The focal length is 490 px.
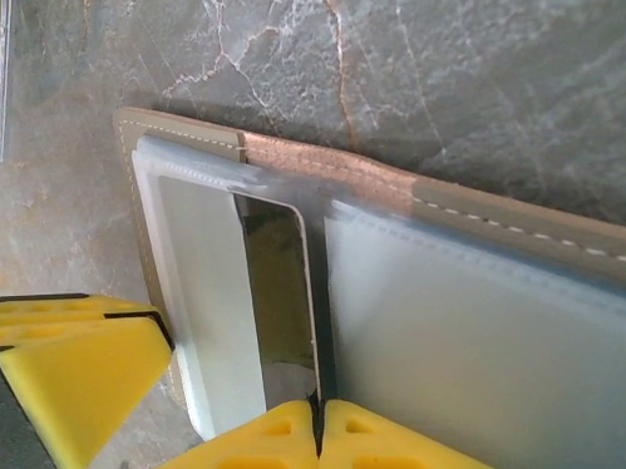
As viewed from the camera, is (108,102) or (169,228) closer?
(169,228)

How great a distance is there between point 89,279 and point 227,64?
0.174 m

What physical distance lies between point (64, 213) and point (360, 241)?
0.204m

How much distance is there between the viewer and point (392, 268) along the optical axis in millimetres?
73

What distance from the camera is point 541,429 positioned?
0.063 metres

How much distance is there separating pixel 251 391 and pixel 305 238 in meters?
0.051

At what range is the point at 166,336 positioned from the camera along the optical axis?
14.5cm

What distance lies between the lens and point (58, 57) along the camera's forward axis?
174 mm

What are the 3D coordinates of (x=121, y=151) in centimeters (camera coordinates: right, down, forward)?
(-6.2, -2.7, 15.9)

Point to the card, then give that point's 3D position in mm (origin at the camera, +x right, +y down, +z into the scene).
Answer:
(274,302), at (-8, 14, 99)

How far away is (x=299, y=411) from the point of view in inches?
3.30

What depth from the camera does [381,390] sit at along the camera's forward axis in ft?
0.271

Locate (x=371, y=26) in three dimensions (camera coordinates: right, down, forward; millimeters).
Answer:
(9, -31, 74)

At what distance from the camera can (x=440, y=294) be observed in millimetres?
68

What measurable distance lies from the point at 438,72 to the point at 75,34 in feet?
0.441

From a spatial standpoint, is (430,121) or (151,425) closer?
(430,121)

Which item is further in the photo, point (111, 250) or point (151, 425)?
point (151, 425)

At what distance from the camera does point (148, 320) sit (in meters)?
0.140
